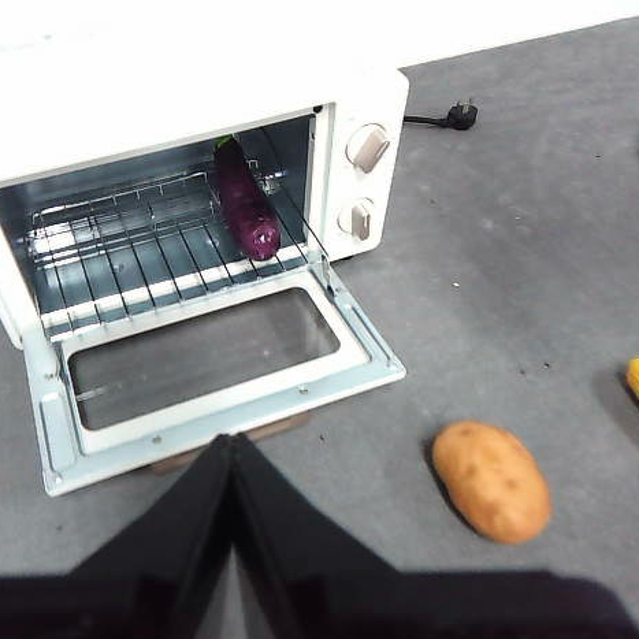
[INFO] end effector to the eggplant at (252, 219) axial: 42.6 cm.
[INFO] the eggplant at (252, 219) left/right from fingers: 1.7 cm to the right.
